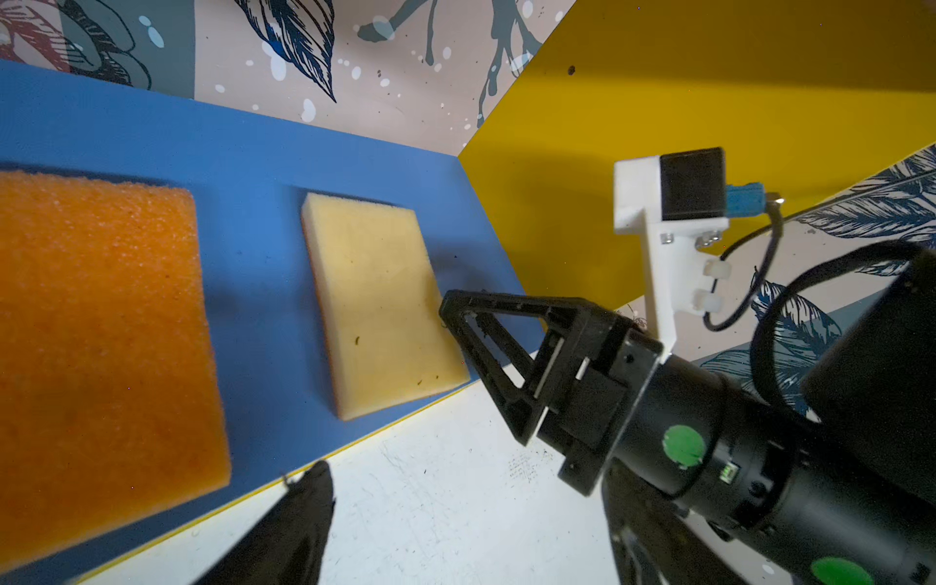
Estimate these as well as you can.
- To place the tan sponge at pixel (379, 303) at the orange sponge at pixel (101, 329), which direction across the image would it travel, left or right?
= left
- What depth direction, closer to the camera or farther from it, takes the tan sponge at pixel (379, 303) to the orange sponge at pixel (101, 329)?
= closer
